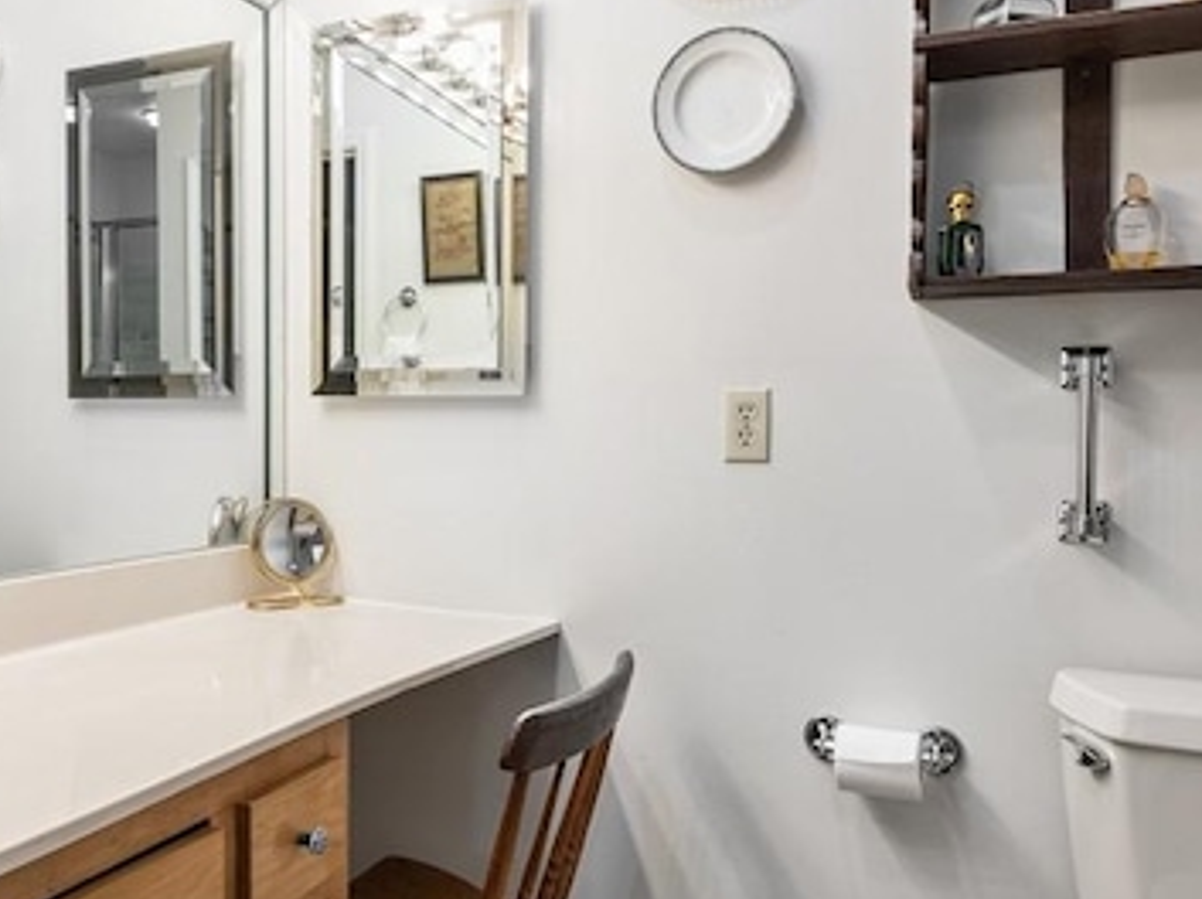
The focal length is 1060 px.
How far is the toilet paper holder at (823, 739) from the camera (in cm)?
150.1
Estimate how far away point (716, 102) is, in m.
1.613
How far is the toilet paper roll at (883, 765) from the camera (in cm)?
145.9
